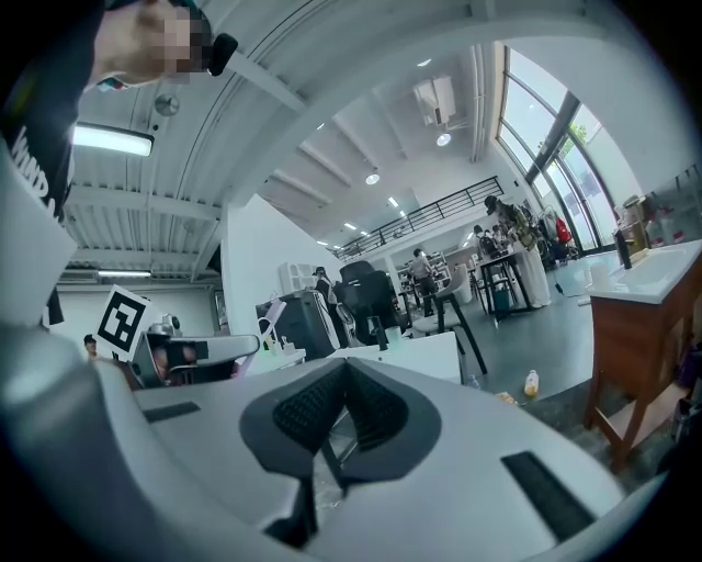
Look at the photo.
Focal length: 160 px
Let me know the depth of the spot at pixel (285, 265). (in metres)
Answer:
3.15 m
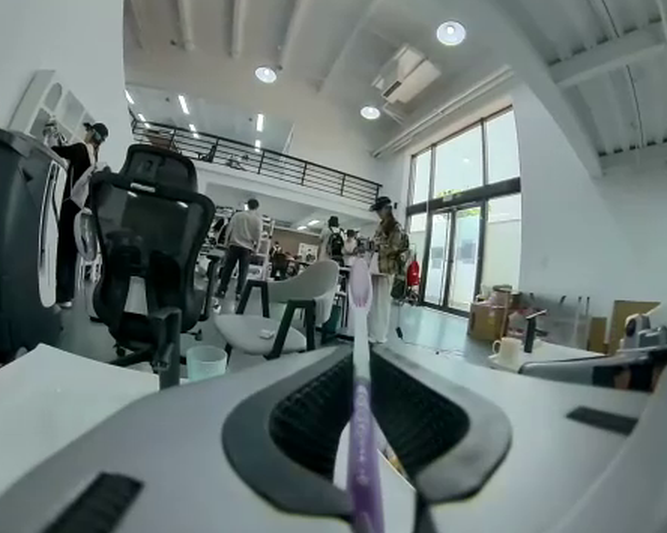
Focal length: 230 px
Let me know the depth of the spot at pixel (343, 210). (in metres)
Answer:
6.28 m
